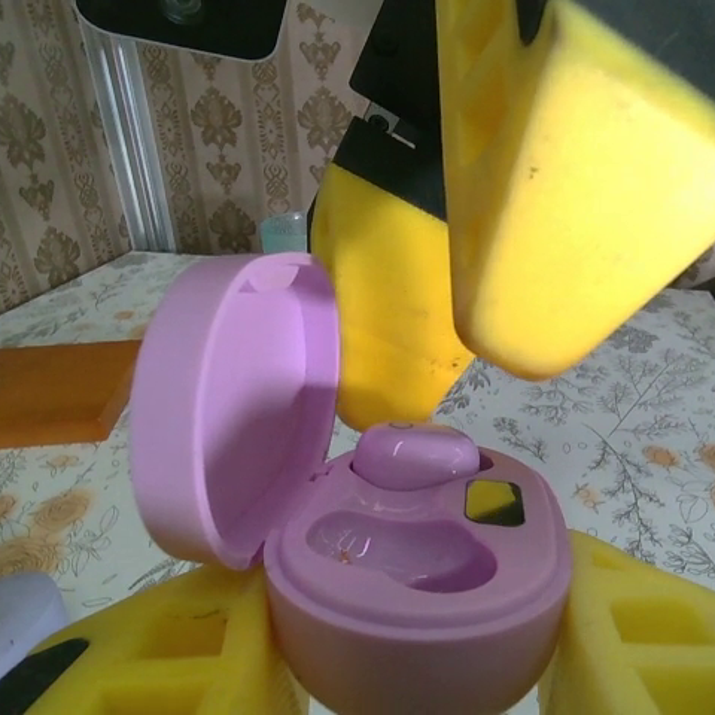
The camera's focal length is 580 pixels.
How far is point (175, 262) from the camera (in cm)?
71.8
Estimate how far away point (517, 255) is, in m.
0.067
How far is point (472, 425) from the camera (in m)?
0.404
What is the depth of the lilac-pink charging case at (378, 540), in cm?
6.4
